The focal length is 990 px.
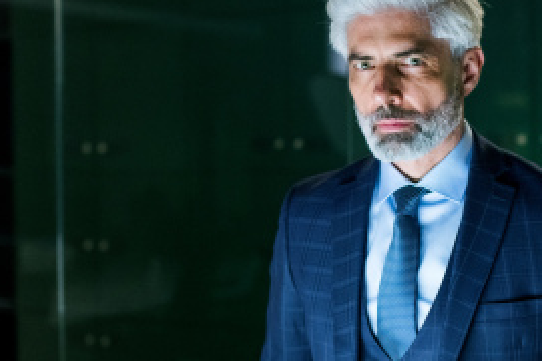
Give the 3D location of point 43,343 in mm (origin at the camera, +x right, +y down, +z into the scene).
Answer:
(-866, 622, 3740)

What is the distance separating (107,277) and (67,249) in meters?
0.20

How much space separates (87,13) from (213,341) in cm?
125

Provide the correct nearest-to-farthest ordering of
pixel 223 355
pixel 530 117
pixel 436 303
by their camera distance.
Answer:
pixel 436 303
pixel 530 117
pixel 223 355

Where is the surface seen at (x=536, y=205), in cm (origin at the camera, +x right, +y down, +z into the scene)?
(41, 4, 154)

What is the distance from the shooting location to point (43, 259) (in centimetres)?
374

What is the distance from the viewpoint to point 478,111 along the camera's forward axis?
2.73 meters

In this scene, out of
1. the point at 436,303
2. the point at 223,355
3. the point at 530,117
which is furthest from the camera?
the point at 223,355

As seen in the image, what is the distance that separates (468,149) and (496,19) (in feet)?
3.80

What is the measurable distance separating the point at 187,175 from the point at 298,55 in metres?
0.58

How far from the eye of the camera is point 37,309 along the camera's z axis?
3764 mm

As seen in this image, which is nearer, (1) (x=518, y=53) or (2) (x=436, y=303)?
(2) (x=436, y=303)

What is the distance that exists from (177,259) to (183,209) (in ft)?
0.59

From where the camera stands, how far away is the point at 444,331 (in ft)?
4.84

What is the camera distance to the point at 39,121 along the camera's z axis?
12.2 ft

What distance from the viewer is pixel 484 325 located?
149 centimetres

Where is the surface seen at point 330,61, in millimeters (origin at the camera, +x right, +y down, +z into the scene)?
(183, -369, 3061)

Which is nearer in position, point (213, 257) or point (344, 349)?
point (344, 349)

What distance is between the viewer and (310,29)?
10.2 feet

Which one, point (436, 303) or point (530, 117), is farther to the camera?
point (530, 117)

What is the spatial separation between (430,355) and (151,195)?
2.10 metres

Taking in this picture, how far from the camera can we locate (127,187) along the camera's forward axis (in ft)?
11.5

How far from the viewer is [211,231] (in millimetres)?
3335
